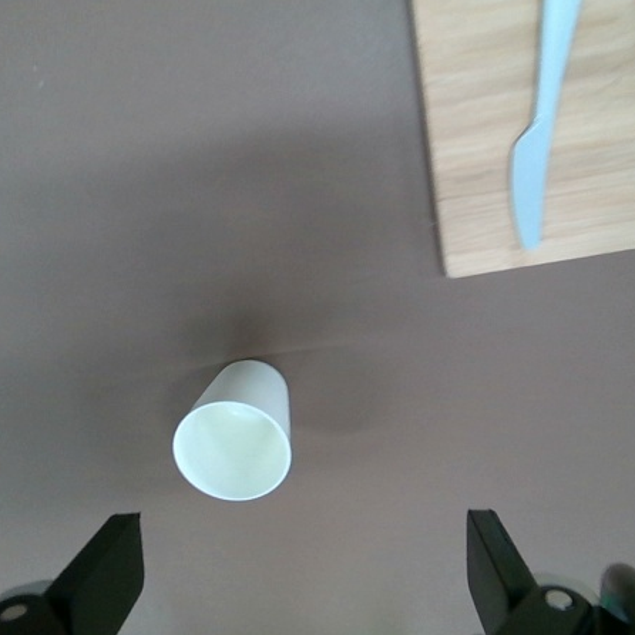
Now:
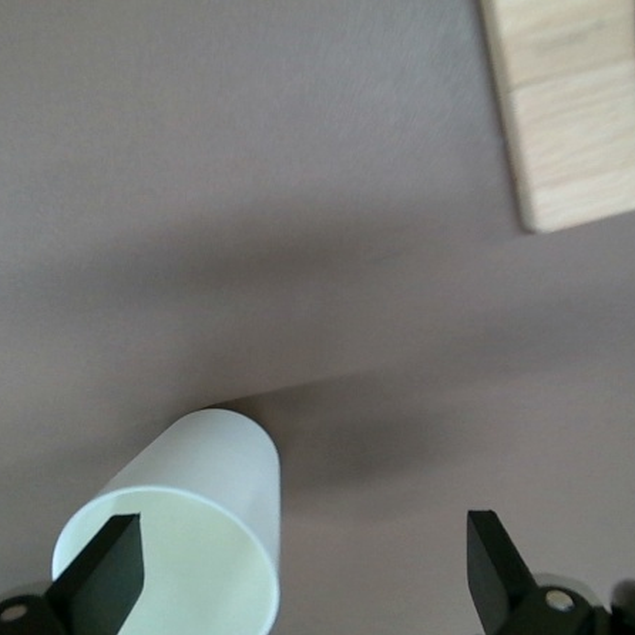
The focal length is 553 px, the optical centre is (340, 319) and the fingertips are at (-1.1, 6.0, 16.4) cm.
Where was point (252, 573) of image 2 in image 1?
[274, 447]
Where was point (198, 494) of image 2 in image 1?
[250, 406]
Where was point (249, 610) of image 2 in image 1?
[274, 464]
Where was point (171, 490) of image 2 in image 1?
[230, 402]
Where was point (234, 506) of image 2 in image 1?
[267, 412]
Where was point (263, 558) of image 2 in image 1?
[282, 437]
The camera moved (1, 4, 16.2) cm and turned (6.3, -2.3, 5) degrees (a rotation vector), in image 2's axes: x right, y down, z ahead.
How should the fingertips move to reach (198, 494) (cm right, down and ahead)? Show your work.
Same point in image 1: (250, 406)
Lens distortion: small
Corrected for the turn = (250, 406) rotated by (-6.3, 2.3, -5) degrees = (281, 476)
Disparity in x = 281 - 198 = 83 px
Pixels from centre = 281 - 340 = -59 px
Depth = (focal length * move right - pixels from centre * move ahead) / disparity = (553 * 1 - (-59) * 16.2) / 83 = (553 - (-955.8)) / 83 = 1508.8 / 83 = 18.2 cm
Right of the camera = (x - centre x) * depth / focal length = (198 - 340) * 18.2 / 553 = -4.7 cm
Down from the camera = (y - centre y) * depth / focal length = (494 - 319) * 18.2 / 553 = 5.8 cm
Offset = (right, down, depth) - fingertips = (-4.7, 5.8, 18.2) - (-1.1, 6.0, 16.4) = (-3.6, -0.2, 1.8) cm
Is that point where the fingertips would close? no
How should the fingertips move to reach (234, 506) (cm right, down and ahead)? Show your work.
Same point in image 1: (267, 412)
Lens distortion: small
Corrected for the turn = (267, 412) rotated by (-6.3, 2.3, -5) degrees = (299, 481)
Disparity in x = 299 - 234 = 65 px
Pixels from centre = 299 - 340 = -41 px
Depth = (focal length * move right - pixels from centre * move ahead) / disparity = (553 * 1 - (-41) * 16.2) / 65 = (553 - (-664.2)) / 65 = 1217.2 / 65 = 18.7 cm
Right of the camera = (x - centre x) * depth / focal length = (234 - 340) * 18.7 / 553 = -3.6 cm
Down from the camera = (y - centre y) * depth / focal length = (506 - 319) * 18.7 / 553 = 6.3 cm
Offset = (right, down, depth) - fingertips = (-3.6, 6.3, 18.7) - (-1.1, 6.0, 16.4) = (-2.5, 0.3, 2.3) cm
Is that point where the fingertips would close? no
